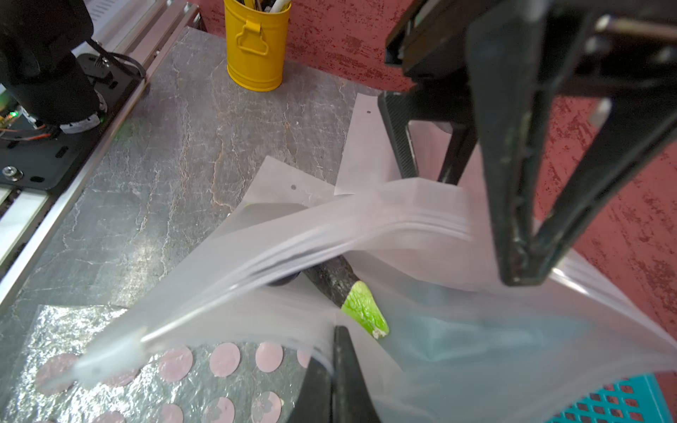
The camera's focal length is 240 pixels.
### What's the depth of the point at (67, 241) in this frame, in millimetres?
About 231 mm

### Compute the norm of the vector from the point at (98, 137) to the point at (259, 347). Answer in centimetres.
About 30 cm

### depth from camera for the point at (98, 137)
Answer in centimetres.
About 28 cm

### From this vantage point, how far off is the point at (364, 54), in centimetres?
About 52 cm

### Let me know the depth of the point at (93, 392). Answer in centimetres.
About 19 cm

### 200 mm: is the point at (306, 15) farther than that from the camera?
Yes

